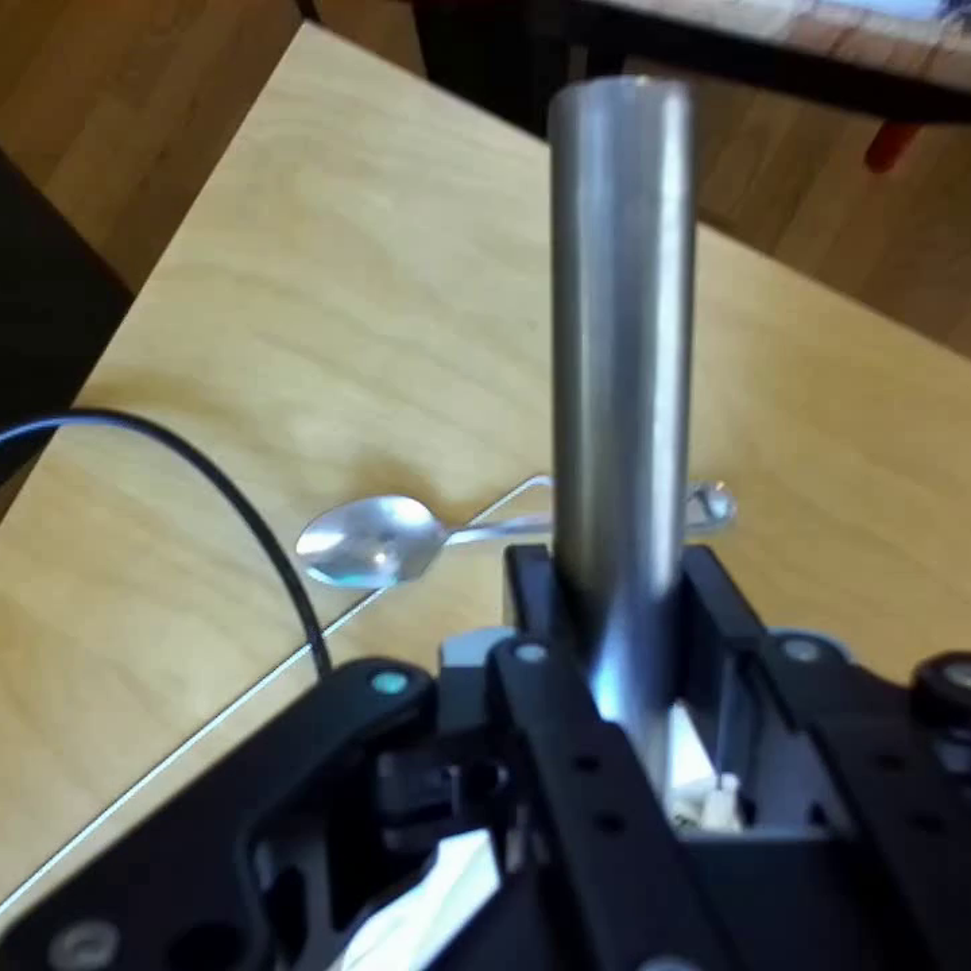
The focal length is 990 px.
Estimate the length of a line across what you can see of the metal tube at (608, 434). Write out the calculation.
Real span ≈ 1.9 cm
Edges: (555, 435), (687, 434)
Span in pixels = √((687 − 555)² + (435 − 434)²) = 132 px
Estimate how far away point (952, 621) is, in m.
0.429
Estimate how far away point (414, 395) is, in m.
0.457
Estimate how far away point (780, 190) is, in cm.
119.3
